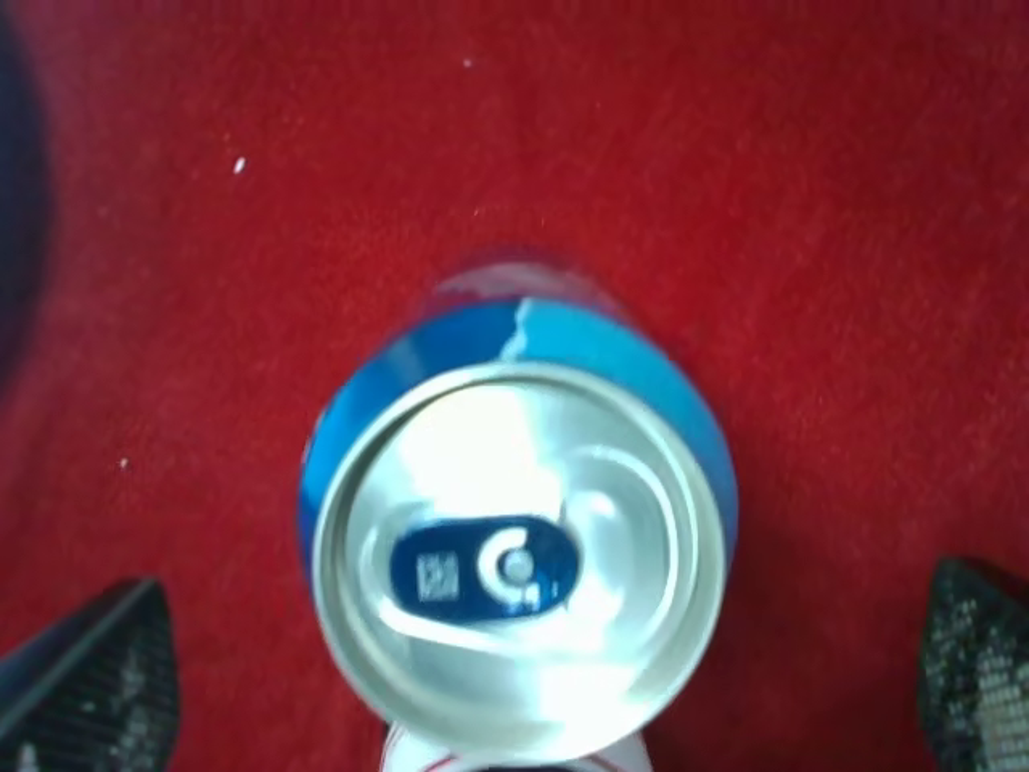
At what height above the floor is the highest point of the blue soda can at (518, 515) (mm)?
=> approximately 168 mm
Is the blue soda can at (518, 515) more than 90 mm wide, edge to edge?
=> no
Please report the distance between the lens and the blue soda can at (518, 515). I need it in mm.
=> approximately 130 mm
